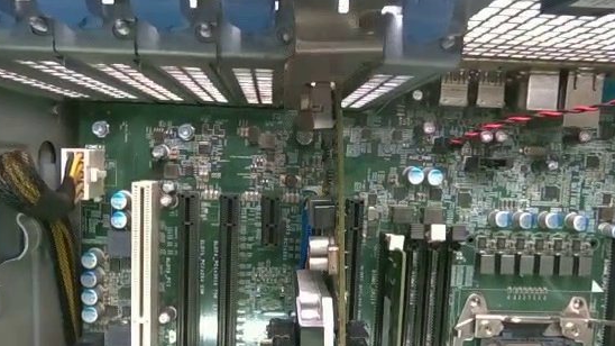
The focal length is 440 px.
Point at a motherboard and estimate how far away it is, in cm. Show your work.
Position in the image: (480, 234)
Opposite edges: (83, 238), (610, 255)
Size in pixels = sqrt((610 - 83)^2 + (255 - 238)^2) = 527 px
Physical size ≈ 27.6 cm
Distance from the camera = focal length * physical size / size in pixels = 440 * 27.6 / 527 = 23.0 cm
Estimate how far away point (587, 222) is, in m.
0.23
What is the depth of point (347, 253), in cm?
22.0
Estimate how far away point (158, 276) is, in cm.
22.2
